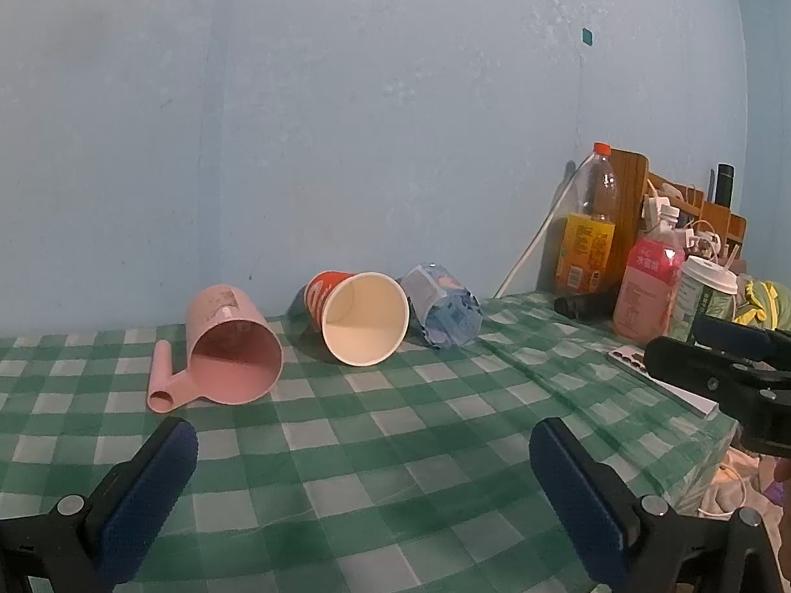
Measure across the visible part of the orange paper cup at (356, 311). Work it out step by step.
True size ≈ 8.6 cm
Endpoints: (355, 365), (357, 274)
Size in pixels = √((357 − 355)² + (365 − 274)²) = 91 px
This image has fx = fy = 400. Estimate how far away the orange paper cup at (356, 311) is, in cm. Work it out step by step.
Distance = focal length × true size / size in pixels = 400 × 8.6 / 91 = 37.8 cm
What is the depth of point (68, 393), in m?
0.260
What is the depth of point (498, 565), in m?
0.174
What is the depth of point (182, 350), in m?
0.362
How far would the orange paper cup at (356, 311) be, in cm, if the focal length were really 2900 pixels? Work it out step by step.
Distance = focal length × true size / size in pixels = 2900 × 8.6 / 91 = 274.1 cm
